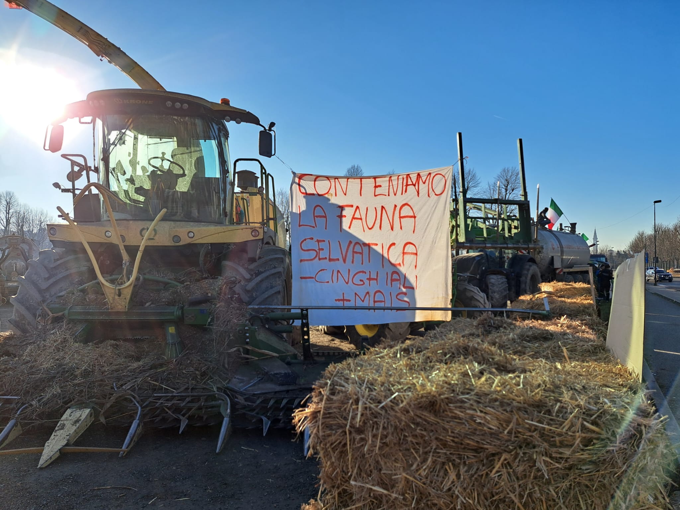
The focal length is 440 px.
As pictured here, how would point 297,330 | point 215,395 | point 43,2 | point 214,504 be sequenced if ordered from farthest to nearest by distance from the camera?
point 43,2, point 297,330, point 215,395, point 214,504

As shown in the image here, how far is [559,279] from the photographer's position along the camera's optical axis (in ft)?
42.7

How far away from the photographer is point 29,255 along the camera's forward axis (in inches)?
807

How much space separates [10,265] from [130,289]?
62.5ft

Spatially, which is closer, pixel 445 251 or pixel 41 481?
pixel 41 481

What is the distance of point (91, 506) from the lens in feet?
9.09

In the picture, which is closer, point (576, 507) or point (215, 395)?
point (576, 507)

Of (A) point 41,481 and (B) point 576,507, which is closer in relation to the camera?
(B) point 576,507

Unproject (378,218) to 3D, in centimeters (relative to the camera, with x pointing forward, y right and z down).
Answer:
(541, 47, -44)

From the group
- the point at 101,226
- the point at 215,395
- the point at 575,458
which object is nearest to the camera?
the point at 575,458

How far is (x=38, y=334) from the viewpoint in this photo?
4.12 meters

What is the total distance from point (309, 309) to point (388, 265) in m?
1.08

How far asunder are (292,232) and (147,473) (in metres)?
2.93

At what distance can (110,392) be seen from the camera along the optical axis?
360 centimetres

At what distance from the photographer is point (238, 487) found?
10.0ft

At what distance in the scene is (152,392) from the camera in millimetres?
3680

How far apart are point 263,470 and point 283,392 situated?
2.14ft

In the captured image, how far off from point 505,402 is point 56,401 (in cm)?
345

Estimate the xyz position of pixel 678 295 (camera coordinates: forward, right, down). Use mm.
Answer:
(22734, 17299, 2062)

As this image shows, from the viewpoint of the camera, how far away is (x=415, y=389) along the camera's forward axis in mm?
1952

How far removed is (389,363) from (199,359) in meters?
2.27

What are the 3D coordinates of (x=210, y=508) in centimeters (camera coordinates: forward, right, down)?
(281, -82, 160)

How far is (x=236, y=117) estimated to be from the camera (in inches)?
222
